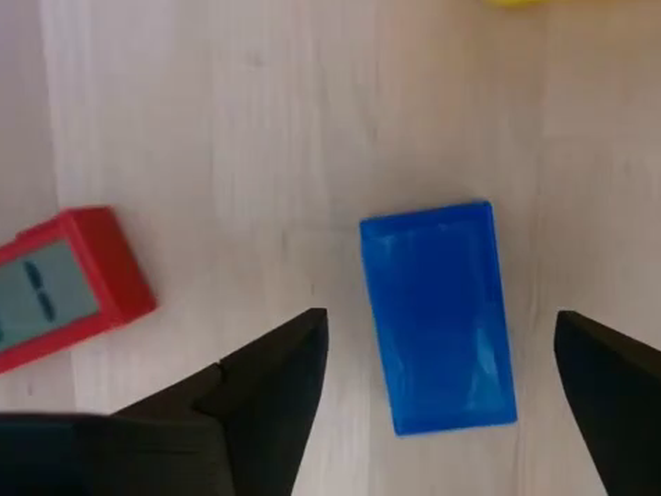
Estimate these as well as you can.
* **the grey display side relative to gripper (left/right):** left
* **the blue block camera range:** 12 centimeters
